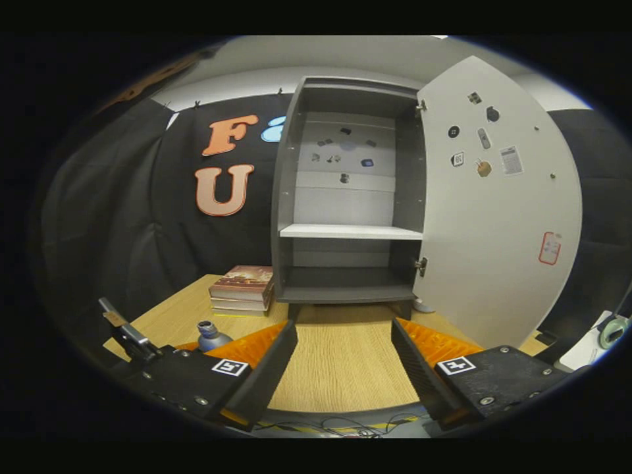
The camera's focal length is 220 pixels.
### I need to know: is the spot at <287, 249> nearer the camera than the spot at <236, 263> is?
Yes.

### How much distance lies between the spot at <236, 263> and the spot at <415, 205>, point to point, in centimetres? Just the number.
88.3

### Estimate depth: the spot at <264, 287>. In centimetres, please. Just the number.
65.2

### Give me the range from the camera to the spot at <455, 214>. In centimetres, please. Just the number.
35.0

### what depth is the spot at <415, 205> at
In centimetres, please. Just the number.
57.3

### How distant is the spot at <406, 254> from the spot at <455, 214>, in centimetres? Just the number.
31.1

